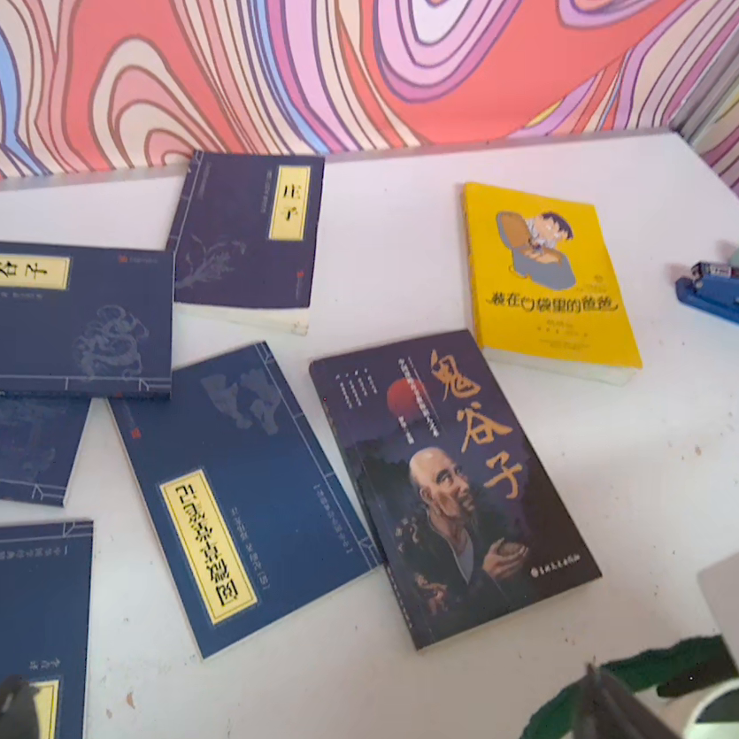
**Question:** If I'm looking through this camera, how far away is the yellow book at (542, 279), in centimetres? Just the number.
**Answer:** 56.9

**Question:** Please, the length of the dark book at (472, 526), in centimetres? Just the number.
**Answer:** 21.2

